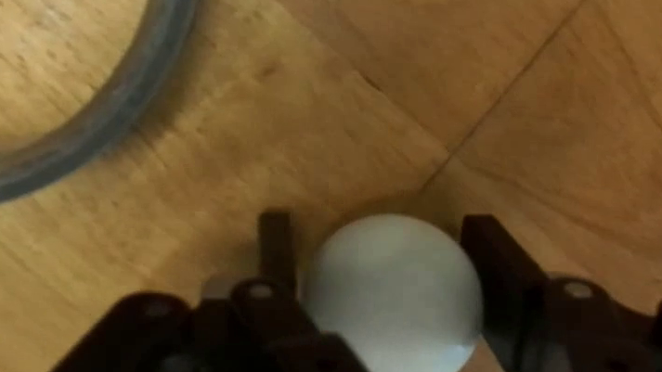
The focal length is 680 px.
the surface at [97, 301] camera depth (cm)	16.5
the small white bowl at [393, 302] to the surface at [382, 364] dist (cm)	1.4
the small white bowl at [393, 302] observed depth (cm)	15.1
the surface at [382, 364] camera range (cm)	15.3
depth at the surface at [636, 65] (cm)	18.2
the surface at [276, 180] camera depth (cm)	16.8
